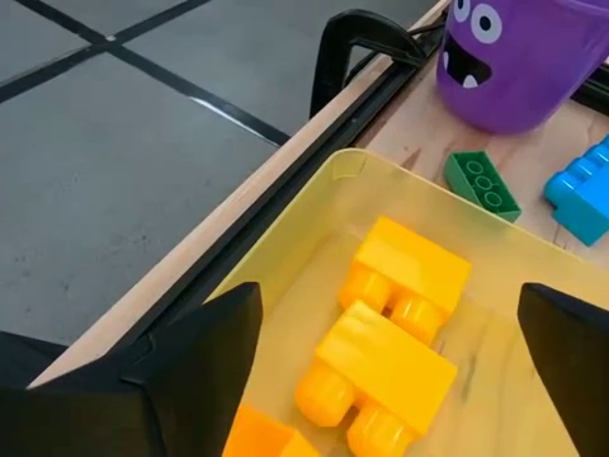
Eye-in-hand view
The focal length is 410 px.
To center on the green brick located at (x=472, y=175), the arm must translate right.
From the end effector fingertips to the blue brick located at (x=593, y=192) it is 0.266 metres.
Counting only the direction the gripper points, the green brick located at (x=472, y=175) is ahead of the jaw tips by 0.206 metres.
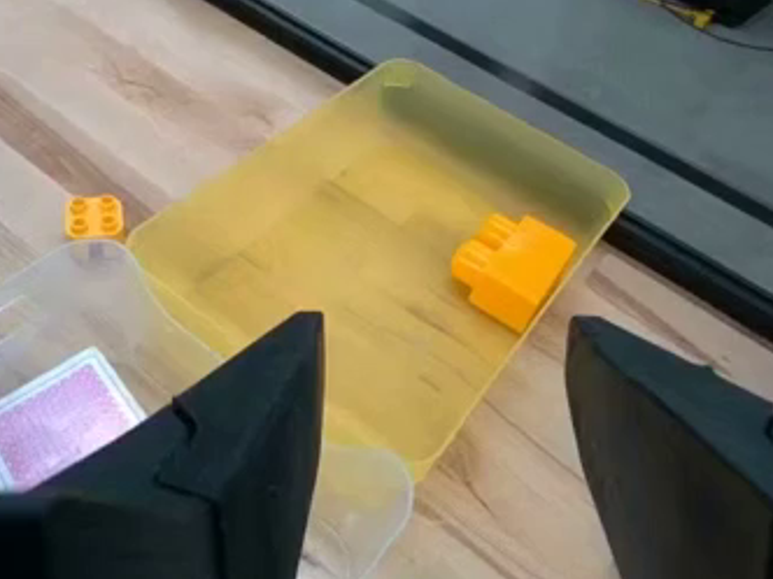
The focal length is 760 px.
To center on the yellow tray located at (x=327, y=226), the arm must translate left.
Counting only the direction the gripper points, the yellow tray is ahead of the jaw tips by 0.363 metres.
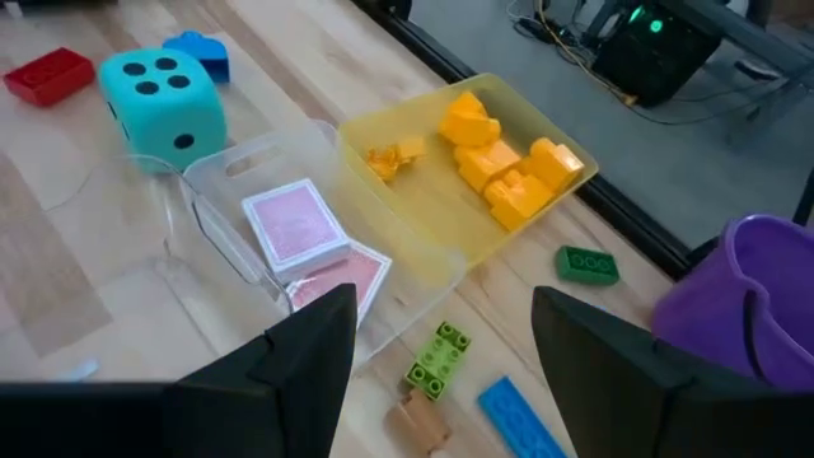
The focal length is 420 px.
To center on the yellow brick located at (x=552, y=163), the arm must translate right.
Counting only the direction the gripper points, the green brick located at (x=586, y=266) is ahead of the jaw tips by 0.308 metres.
